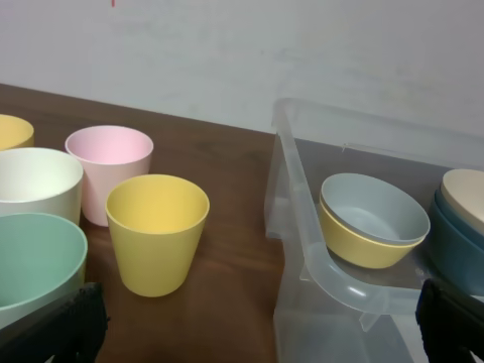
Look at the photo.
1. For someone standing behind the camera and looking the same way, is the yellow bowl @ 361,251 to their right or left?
right
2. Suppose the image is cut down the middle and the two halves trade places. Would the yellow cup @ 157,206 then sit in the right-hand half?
yes
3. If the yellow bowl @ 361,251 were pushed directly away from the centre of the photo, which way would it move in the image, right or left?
right
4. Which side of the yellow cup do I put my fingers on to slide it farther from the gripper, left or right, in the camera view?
right
